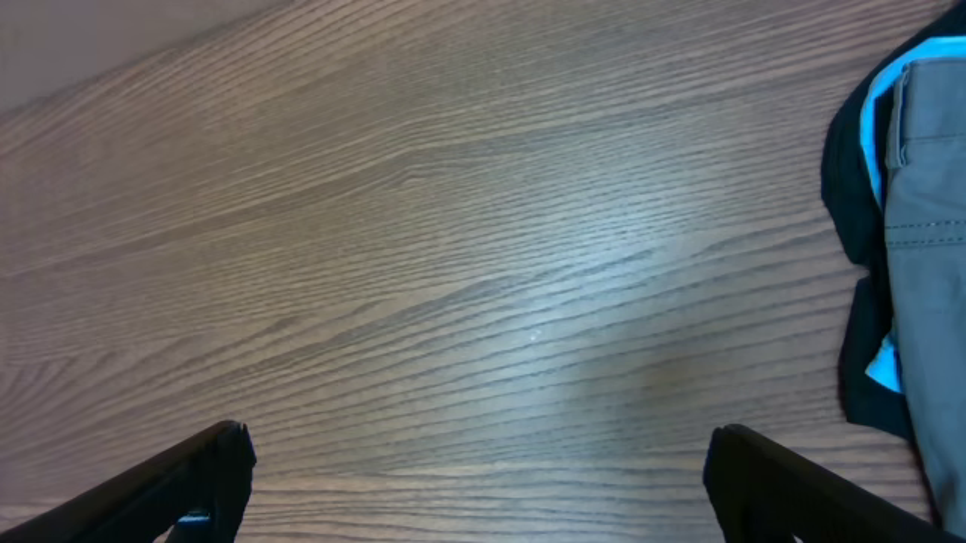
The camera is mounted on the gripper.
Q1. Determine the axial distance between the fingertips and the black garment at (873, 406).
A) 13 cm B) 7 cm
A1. A)

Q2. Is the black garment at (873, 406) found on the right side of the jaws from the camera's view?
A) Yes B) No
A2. A)

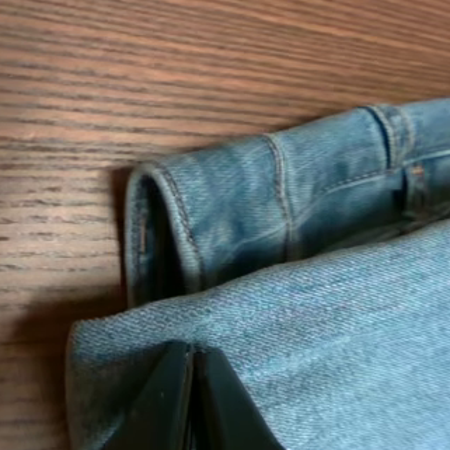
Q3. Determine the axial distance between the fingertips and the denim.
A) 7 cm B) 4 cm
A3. B)

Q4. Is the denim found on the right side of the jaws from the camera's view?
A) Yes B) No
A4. A)

